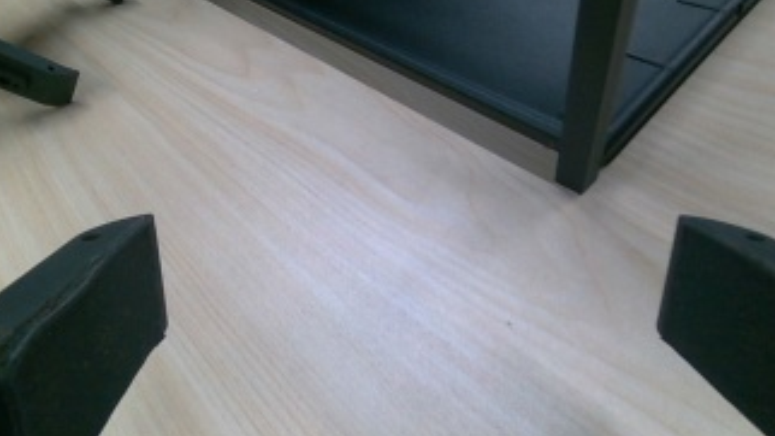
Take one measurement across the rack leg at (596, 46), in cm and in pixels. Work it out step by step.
Physical span ≈ 1.2 cm
Edge pixels: (574, 42), (626, 53)
Span in pixels = √((626 - 574)² + (53 - 42)²) = 53 px
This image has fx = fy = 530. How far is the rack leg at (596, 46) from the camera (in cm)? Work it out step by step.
Distance from the camera = focal length × physical span / span in pixels = 530 × 1.2 / 53 = 12.0 cm
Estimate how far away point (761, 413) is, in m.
0.076
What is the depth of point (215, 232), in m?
0.171
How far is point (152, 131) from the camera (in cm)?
21.2
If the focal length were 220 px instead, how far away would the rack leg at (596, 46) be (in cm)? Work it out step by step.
Distance from the camera = focal length × physical span / span in pixels = 220 × 1.2 / 53 = 5.0 cm
